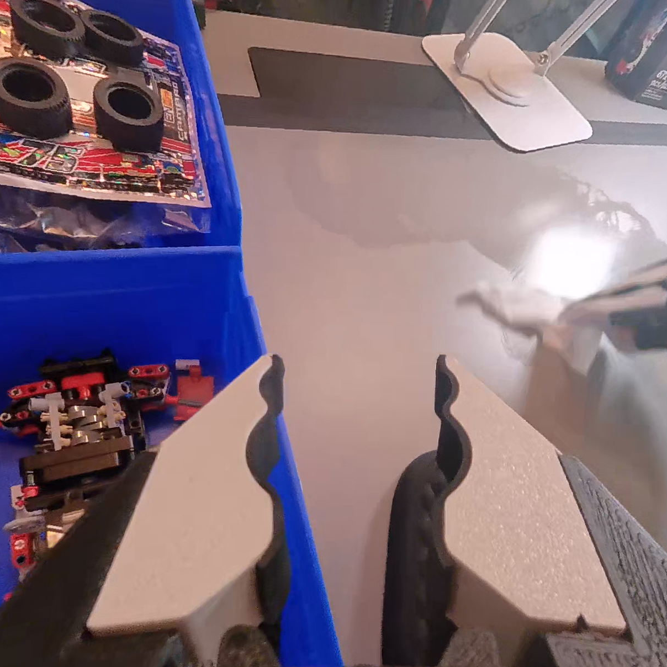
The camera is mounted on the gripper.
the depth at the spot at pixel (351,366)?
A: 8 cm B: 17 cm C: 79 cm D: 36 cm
D

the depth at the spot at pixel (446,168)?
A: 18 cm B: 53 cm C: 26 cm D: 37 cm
B

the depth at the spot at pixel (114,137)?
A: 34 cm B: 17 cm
A

